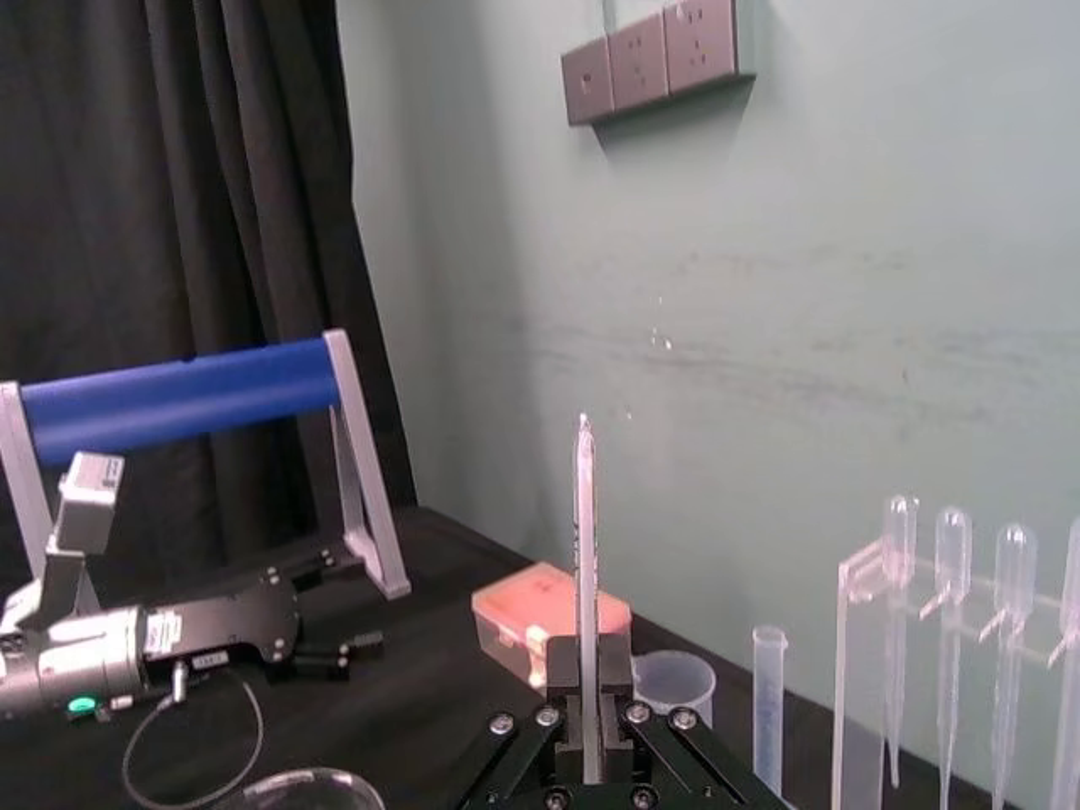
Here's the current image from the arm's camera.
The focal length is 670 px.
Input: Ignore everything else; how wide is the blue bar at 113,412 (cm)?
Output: 7.2
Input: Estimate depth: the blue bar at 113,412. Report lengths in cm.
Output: 58.5
